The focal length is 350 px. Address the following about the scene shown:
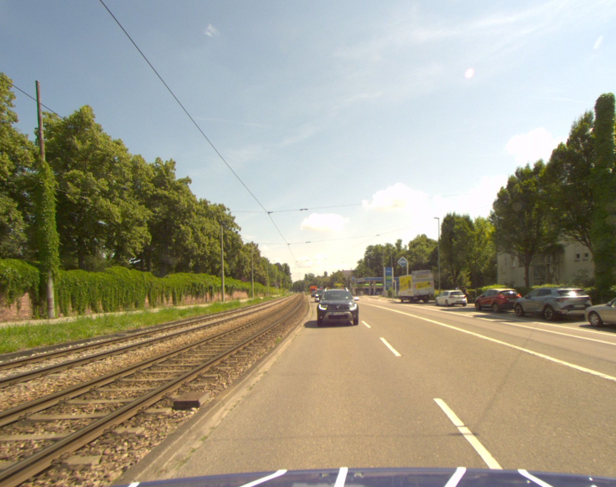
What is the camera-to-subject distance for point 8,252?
4185cm

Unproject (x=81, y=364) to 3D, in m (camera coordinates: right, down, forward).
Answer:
(-5.64, 3.10, 9.10)

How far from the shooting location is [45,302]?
19660 millimetres

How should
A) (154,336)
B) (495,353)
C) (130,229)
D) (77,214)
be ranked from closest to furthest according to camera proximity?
(495,353) < (154,336) < (130,229) < (77,214)

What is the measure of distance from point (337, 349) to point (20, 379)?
6.95 m

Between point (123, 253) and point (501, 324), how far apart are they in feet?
97.0

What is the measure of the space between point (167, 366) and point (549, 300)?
16721mm

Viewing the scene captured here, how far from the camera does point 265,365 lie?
7421 millimetres

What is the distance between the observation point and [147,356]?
952 centimetres

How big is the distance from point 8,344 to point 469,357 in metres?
12.0

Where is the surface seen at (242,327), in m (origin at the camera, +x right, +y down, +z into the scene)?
(-2.81, 3.81, 15.56)

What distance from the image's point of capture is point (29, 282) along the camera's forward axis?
18958 millimetres

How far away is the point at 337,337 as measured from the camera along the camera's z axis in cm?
1161

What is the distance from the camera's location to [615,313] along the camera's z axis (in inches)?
461

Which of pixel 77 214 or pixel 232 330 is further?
pixel 77 214

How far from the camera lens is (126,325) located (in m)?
15.3

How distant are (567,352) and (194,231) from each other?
37.7 meters

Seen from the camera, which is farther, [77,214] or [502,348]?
[77,214]

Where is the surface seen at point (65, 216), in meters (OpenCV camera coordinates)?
(-16.68, -1.64, 26.84)

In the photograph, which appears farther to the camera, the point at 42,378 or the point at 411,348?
the point at 411,348

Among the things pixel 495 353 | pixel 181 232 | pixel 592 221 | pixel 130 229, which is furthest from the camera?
pixel 181 232

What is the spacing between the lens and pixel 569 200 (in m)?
19.3

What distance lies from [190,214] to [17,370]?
110ft
